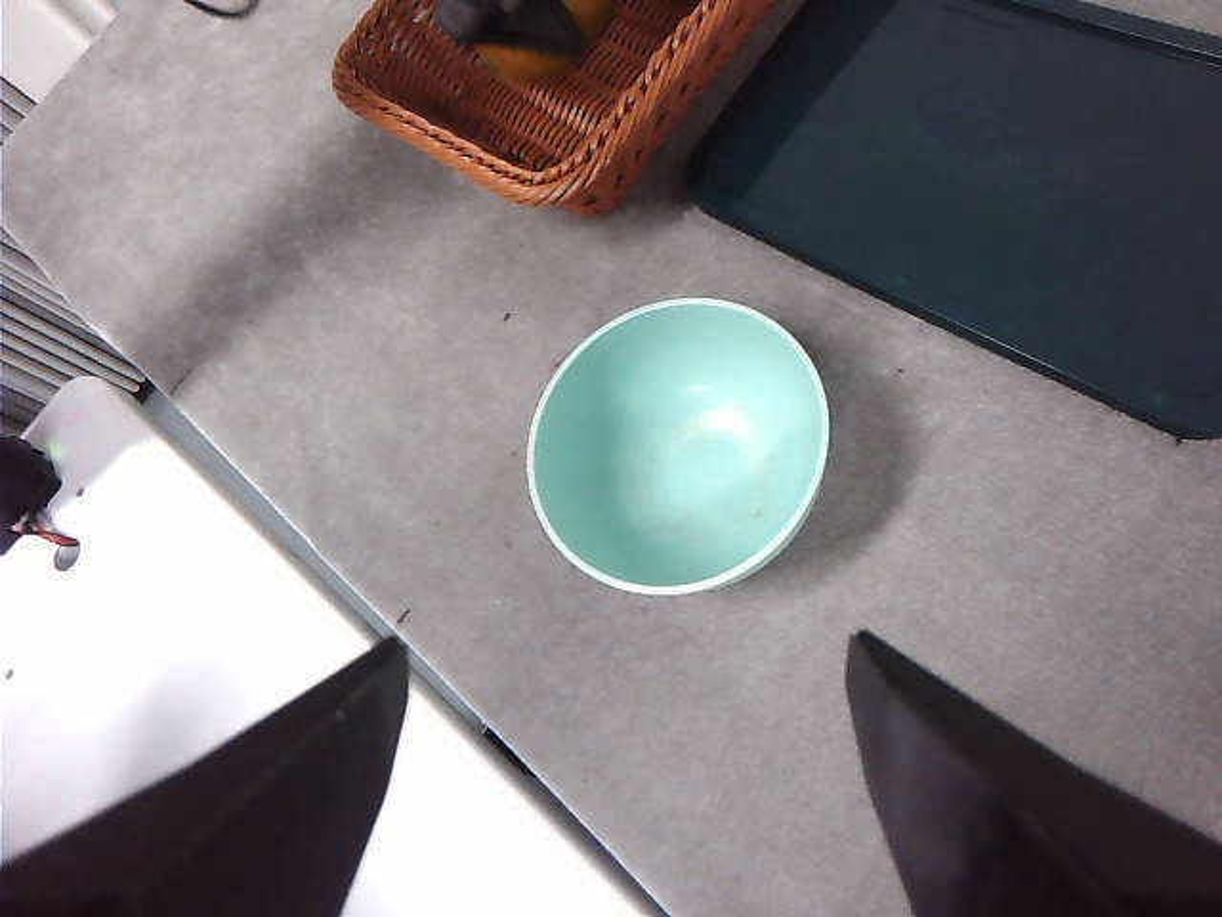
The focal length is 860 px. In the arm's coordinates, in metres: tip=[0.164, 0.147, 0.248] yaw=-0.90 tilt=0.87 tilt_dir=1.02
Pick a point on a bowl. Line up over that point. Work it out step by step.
Bowl: at (676, 449)
Where the gripper would land: (853, 780)
Gap right in the picture ≈ -0.061 m
Gap up in the picture ≈ 0.137 m
Picture right, in the arm's axes = (cos(yaw), sin(yaw)) = (cos(-0.90), sin(-0.90)) = (0.622, -0.783)
Picture up, in the arm's axes = (-sin(yaw), cos(yaw)) = (0.783, 0.622)
Move = gap right × picture right + gap up × picture up = -0.061 × (0.622, -0.783) + 0.137 × (0.783, 0.622) = (0.069, 0.133) m
Goal = tip + move = (0.164, 0.147) + (0.069, 0.133) = (0.233, 0.280) m
Distance to move = √(0.069² + 0.133²) = 0.150 m
Lined up to begin with (within 0.02 m)? 0.150 ≥ 0.02, so no
